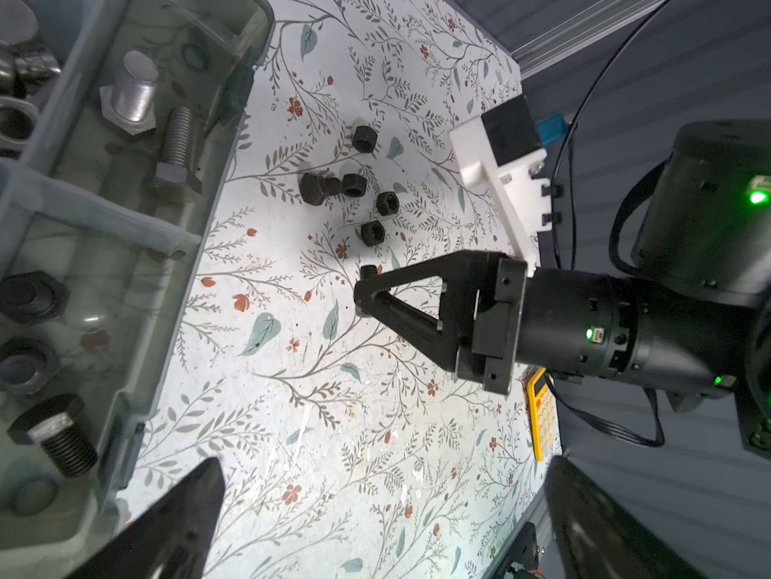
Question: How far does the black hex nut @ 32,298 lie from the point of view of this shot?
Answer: It's roughly 14.0cm from the lens.

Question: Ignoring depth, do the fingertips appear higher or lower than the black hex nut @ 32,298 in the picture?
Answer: The fingertips are lower in the picture.

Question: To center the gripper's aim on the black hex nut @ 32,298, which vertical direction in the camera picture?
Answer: Up in the wrist-cam view.

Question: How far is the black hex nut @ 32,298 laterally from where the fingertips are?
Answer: Looks like 15.1cm to the left.

